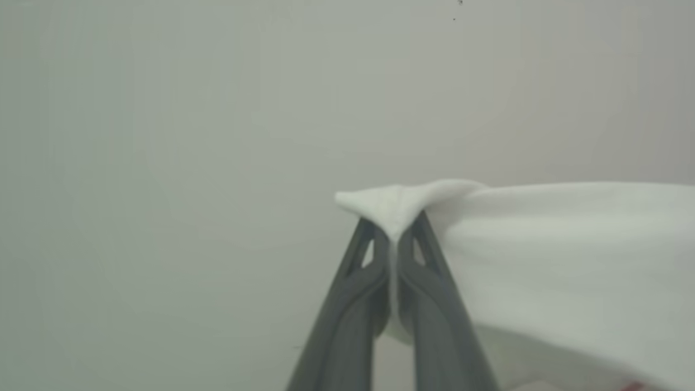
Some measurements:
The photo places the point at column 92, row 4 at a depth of forty-two centimetres.
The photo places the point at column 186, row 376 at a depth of fifty-one centimetres.
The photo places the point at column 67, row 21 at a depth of forty-two centimetres.
